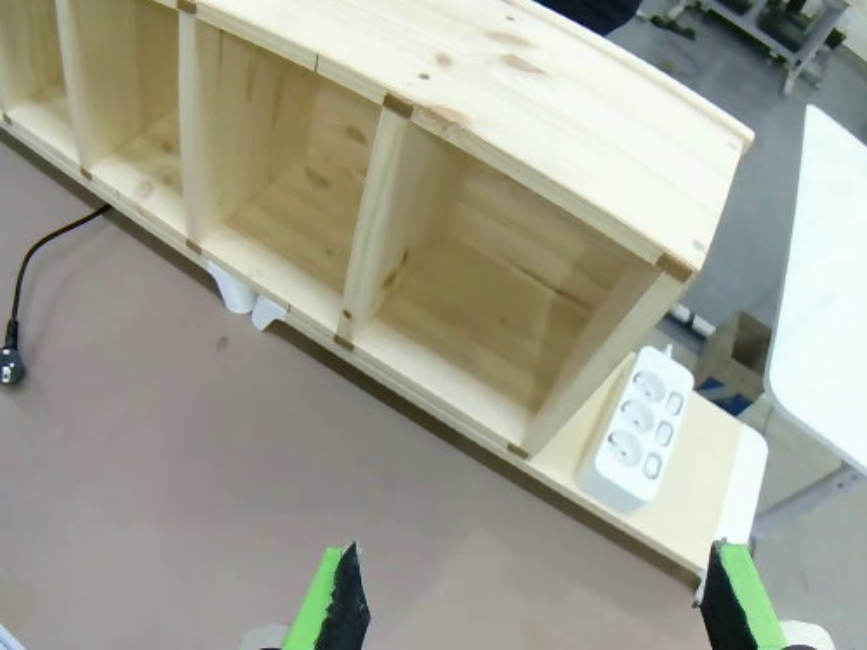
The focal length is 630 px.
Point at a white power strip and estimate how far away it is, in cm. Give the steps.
Location: (622, 466)
Edge pixels: (608, 411), (674, 444)
Apparent size = sqrt((674 - 608)^2 + (444 - 411)^2) = 74 px
Real size: about 7.4 cm
Distance from the camera = focal length * real size / apparent size = 630 * 7.4 / 74 = 63.0 cm
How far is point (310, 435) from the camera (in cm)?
57.8
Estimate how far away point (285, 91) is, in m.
0.53
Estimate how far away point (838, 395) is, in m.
0.93
